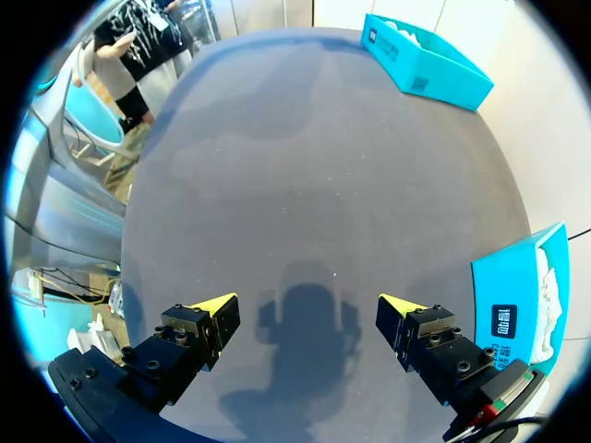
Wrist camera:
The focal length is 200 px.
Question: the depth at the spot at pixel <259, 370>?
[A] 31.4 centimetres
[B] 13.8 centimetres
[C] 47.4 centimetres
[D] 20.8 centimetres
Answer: [D]

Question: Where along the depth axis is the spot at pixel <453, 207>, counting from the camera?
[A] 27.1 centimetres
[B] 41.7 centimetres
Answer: [A]

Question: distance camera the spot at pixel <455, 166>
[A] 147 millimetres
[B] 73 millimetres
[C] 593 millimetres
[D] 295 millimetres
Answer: [D]

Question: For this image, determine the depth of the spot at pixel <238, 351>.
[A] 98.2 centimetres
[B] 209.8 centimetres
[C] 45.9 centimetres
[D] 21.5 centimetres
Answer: [D]

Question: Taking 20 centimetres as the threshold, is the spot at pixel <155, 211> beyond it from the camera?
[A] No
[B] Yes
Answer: [B]

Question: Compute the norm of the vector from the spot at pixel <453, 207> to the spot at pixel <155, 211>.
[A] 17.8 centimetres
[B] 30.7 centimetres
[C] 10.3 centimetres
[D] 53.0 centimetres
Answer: [D]

